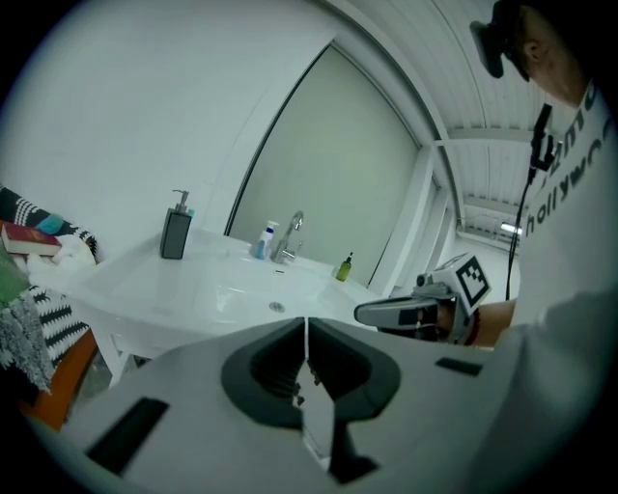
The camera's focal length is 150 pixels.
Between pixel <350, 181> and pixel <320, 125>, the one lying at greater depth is pixel <350, 181>.
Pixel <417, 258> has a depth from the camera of 2055 mm.
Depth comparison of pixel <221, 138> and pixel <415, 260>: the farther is pixel <415, 260>.
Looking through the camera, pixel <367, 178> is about 1121 mm away.
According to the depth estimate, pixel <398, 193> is 1383 mm from the camera.
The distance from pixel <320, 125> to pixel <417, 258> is 2347 mm.
